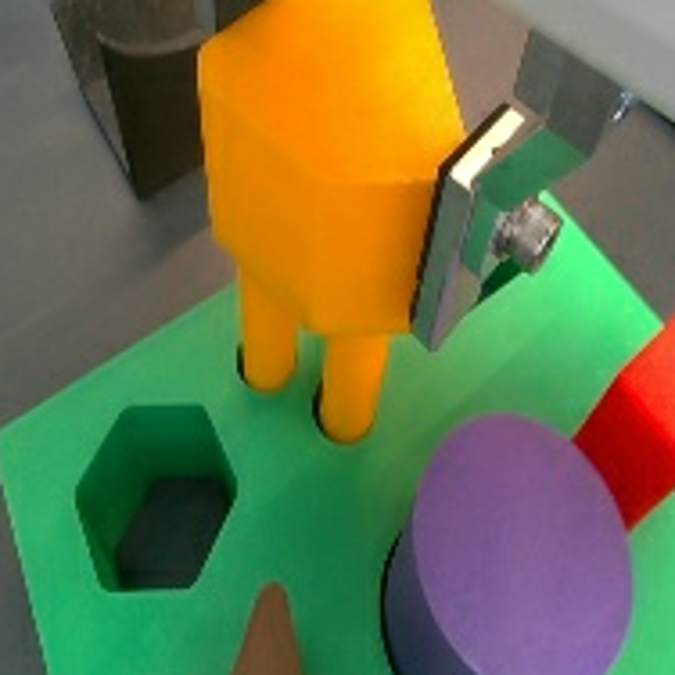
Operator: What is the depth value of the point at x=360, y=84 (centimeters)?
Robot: approx. 13.2 cm
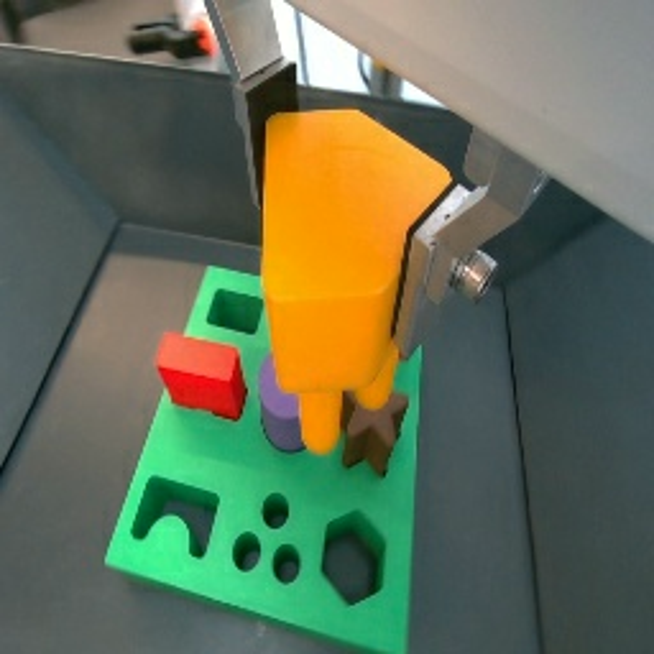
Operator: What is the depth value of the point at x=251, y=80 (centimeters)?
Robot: approx. 14.1 cm
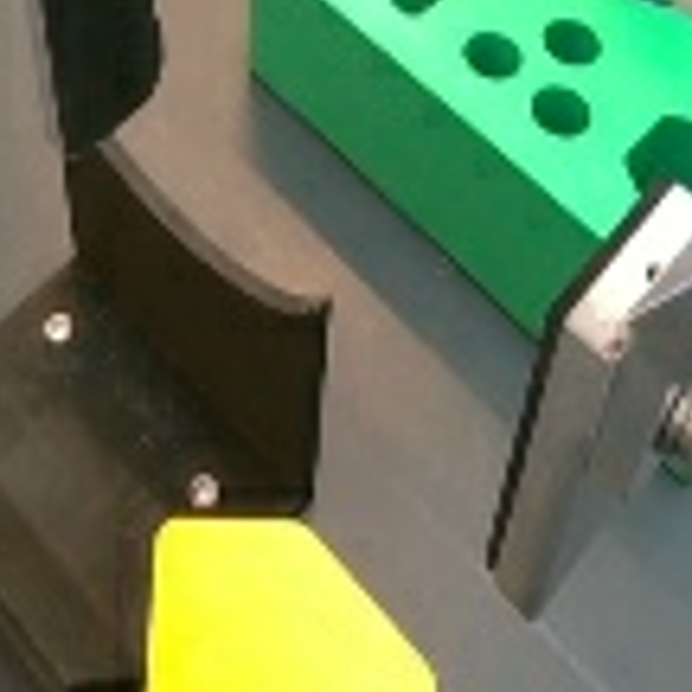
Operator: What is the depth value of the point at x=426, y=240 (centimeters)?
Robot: approx. 40.9 cm
